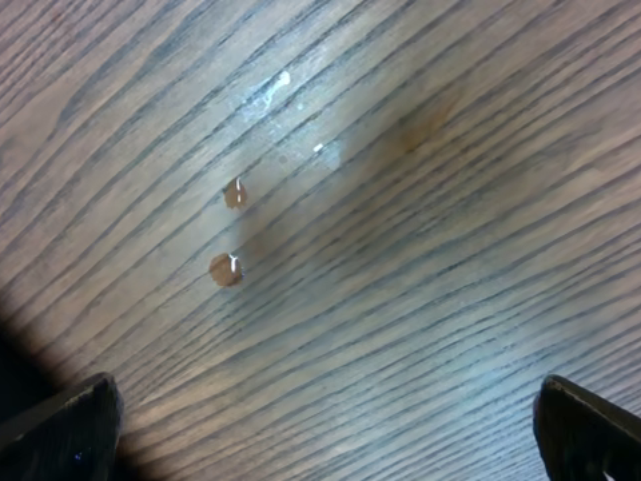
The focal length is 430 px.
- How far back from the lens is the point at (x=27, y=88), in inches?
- 6.4 inches
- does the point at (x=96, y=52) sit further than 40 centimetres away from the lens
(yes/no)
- No
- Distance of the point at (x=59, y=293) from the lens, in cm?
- 18.6 centimetres
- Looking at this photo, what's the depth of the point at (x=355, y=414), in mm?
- 191 millimetres
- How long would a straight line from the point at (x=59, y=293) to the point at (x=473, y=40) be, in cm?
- 19.1 centimetres
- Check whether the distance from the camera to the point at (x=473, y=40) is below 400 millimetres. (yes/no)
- Yes
